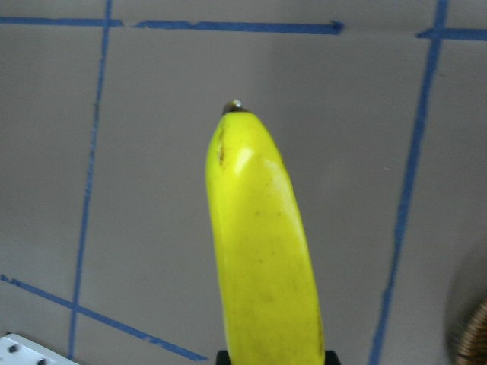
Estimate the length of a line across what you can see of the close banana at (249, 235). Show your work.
Actual size ~ 3.4 cm
Edges: (214, 240), (303, 229)
Size in pixels = sqrt((303 - 214)**2 + (240 - 229)**2) = 90 px
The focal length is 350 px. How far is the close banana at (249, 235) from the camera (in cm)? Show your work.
Distance from the camera = focal length * actual size / size in pixels = 350 * 3.4 / 90 = 13.2 cm
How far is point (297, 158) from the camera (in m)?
0.382
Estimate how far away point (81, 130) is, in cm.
49.0
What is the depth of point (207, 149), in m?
0.421
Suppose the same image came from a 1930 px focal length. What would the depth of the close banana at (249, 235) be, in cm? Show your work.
Distance from the camera = focal length * actual size / size in pixels = 1930 * 3.4 / 90 = 72.9 cm
